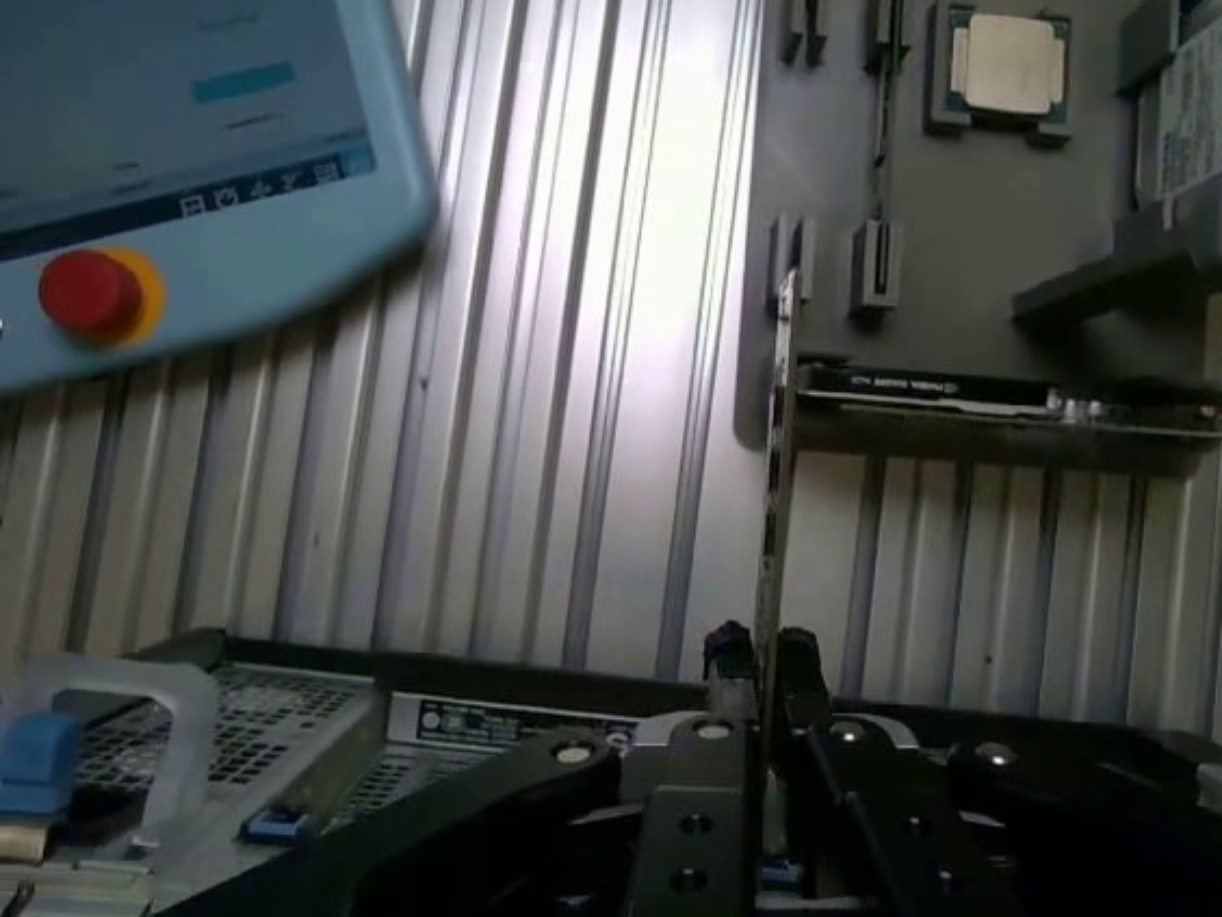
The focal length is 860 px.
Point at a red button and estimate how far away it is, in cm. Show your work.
Location: (89, 291)
Opposite edges: (91, 252), (91, 334)
Span in the image = 334 - 252 = 82 px
Real span ~ 2.9 cm
Distance from the camera = focal length * real span / span in the image = 860 * 2.9 / 82 = 30.4 cm
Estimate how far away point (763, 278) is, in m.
0.365
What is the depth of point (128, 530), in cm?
34.1
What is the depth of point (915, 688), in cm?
36.3
